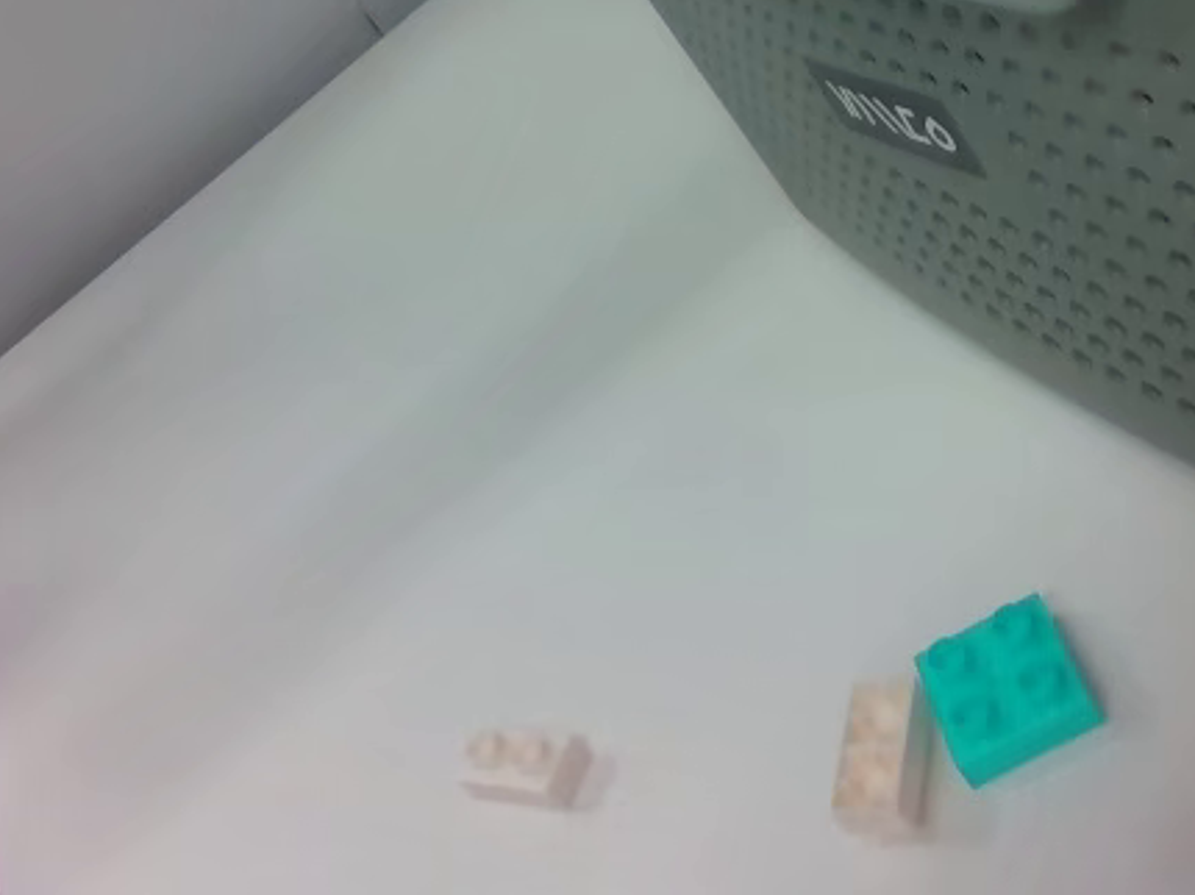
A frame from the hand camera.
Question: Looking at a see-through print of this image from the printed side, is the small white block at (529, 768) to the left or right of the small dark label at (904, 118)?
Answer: left

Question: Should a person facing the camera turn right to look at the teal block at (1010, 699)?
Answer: no

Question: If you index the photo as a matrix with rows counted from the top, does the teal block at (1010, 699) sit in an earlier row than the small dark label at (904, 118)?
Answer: no

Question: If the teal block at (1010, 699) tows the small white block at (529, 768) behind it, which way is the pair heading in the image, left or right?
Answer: right

